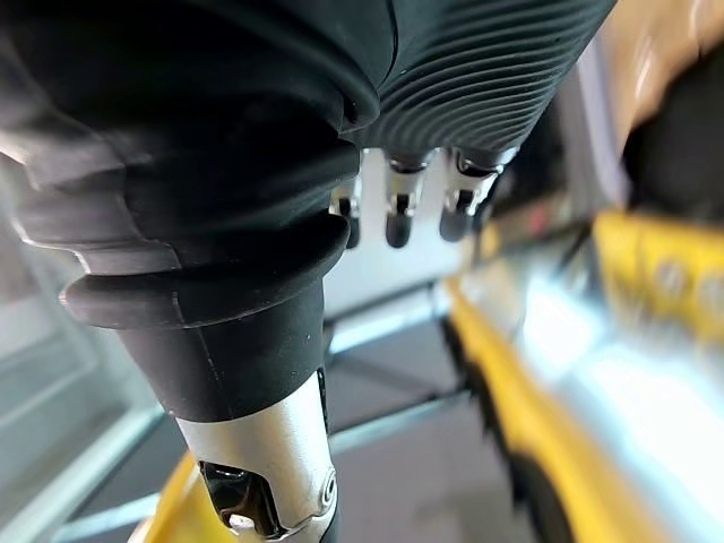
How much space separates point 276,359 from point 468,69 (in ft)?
0.237

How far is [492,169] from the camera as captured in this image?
0.142 meters

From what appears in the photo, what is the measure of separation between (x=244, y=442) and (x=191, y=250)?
0.172 feet

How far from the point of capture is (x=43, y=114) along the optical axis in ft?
0.136

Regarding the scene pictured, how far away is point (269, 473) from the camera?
88 millimetres

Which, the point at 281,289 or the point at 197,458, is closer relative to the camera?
the point at 281,289

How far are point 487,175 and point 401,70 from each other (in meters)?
0.101

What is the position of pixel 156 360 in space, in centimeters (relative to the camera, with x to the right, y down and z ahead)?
(-4.3, 1.6, 7.3)

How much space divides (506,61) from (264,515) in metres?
0.120

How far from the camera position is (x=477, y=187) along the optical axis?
6.31 inches

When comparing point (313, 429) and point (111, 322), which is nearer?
point (111, 322)

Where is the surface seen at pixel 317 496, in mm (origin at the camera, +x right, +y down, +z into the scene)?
(-11, 59, 96)

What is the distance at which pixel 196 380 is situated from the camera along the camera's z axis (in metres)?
0.076

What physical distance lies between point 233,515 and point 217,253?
7.5cm

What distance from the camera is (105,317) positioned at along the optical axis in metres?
0.062

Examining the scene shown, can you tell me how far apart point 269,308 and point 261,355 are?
1.2 centimetres

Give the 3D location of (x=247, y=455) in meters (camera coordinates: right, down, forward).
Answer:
(-0.027, 0.043, 0.086)

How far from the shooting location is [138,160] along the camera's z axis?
0.049 m

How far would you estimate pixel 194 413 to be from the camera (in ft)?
0.268

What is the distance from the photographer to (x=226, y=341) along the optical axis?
72 millimetres
